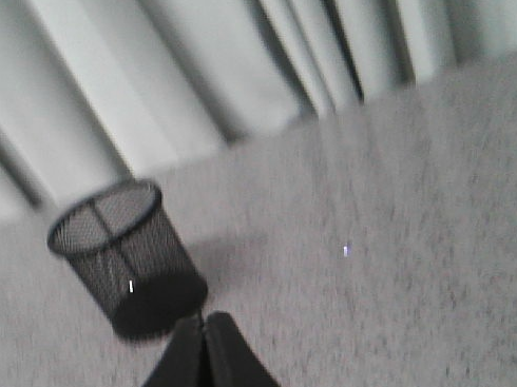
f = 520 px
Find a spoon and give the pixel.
I don't see any spoon in this image.
